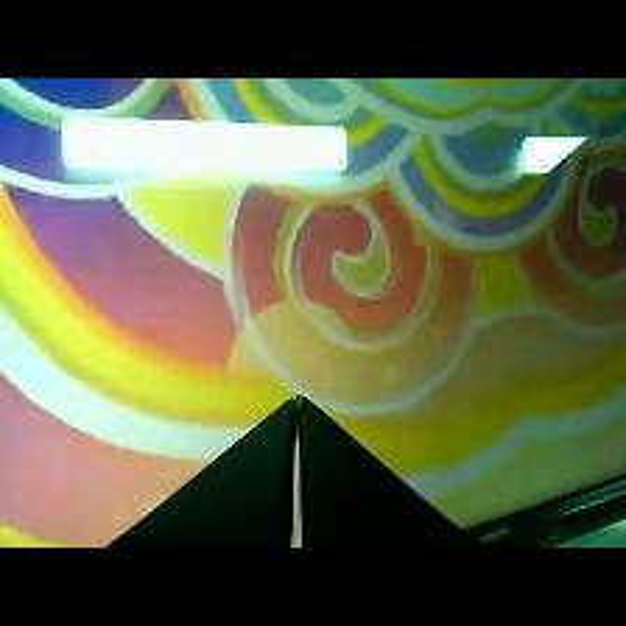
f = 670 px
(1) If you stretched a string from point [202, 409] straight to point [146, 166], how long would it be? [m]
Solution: 0.14 meters
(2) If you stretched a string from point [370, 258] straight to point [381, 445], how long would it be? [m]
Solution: 0.13 meters
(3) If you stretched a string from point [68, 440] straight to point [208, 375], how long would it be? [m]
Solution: 0.08 meters
